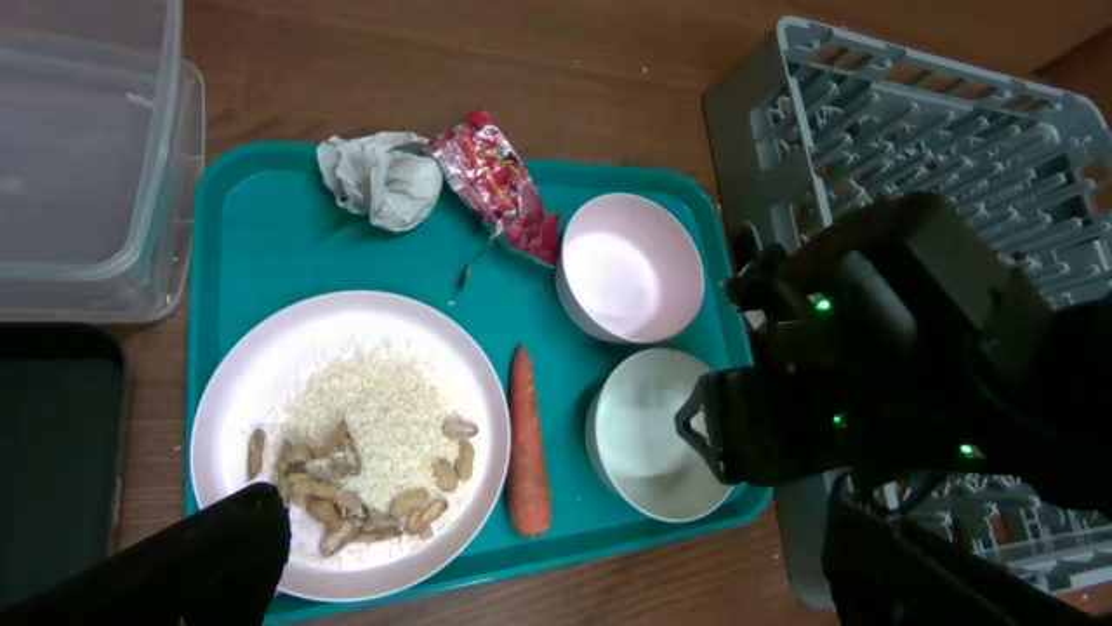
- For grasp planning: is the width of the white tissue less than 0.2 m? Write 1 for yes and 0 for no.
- 1
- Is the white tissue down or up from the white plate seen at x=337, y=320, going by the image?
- up
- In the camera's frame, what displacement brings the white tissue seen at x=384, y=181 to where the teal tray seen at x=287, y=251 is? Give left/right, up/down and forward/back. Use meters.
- 0.064 m left, 0.049 m down, 0.009 m back
